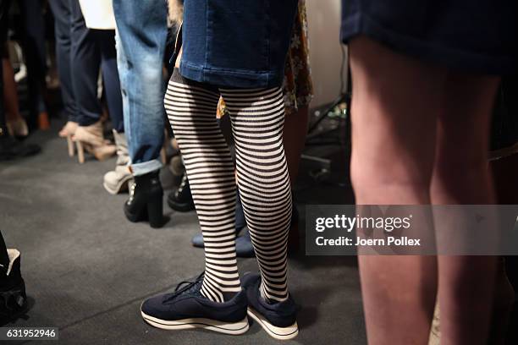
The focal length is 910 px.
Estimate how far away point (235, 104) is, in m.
2.040
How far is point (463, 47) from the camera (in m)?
1.648
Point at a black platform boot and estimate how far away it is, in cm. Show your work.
Position in the image: (146, 199)
Edge pixels: (145, 220), (146, 173)
Apparent span = √((146 - 145)² + (220 - 173)²) = 47 px
Physical span ≈ 14.1 cm
Depth = focal length × physical span / apparent span = 910 × 14.1 / 47 = 273.0 cm
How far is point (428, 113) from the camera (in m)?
1.692
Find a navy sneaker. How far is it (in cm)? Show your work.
Position in the image: (195, 310)
Edge pixels: (140, 306), (245, 314)
Apparent span = √((245 - 140)² + (314 - 306)²) = 105 px
Physical span ≈ 25.8 cm
Depth = focal length × physical span / apparent span = 910 × 25.8 / 105 = 223.6 cm
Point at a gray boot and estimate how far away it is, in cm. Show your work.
Position in the image: (121, 167)
Edge pixels: (115, 194), (123, 133)
Apparent span = √((123 - 115)² + (194 - 133)²) = 62 px
Physical span ≈ 20.7 cm
Depth = focal length × physical span / apparent span = 910 × 20.7 / 62 = 303.8 cm
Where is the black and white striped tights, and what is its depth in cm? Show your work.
Position in the image: (222, 179)
Edge pixels: (217, 88), (262, 296)
Apparent span = √((262 - 217)² + (296 - 88)²) = 213 px
Physical span ≈ 49.9 cm
Depth = focal length × physical span / apparent span = 910 × 49.9 / 213 = 213.2 cm
